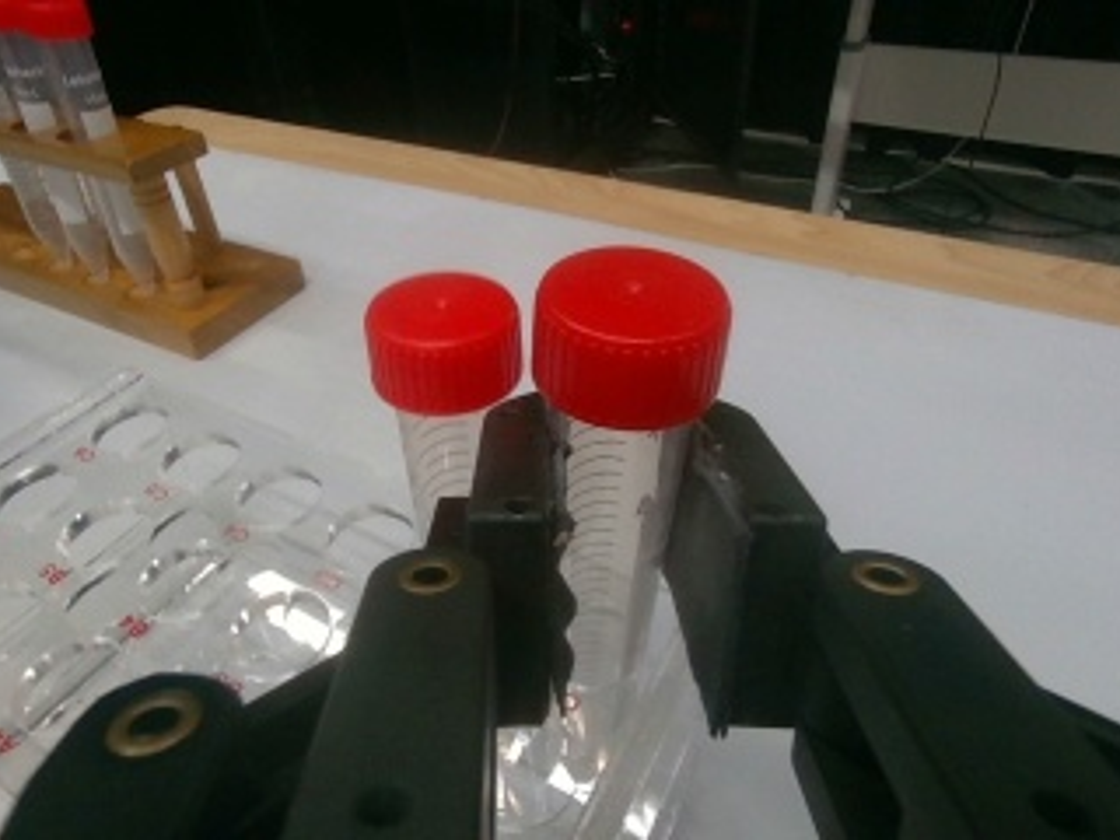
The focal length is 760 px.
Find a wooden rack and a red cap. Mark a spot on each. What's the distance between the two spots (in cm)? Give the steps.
Wooden rack: pixel (225, 281), depth ≈ 34.0 cm
Red cap: pixel (628, 306), depth ≈ 6.7 cm
Difference in the image plane ≈ 15.6 cm
Depth difference = 34.0 - 6.7 = 27.3 cm
Distance = sqrt(difference in the image plane^2 + depth difference^2) = sqrt(15.6^2 + 27.3^2) = 31.4 cm
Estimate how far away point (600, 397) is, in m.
0.067
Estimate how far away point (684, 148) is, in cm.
201.8
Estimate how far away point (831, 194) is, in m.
1.563
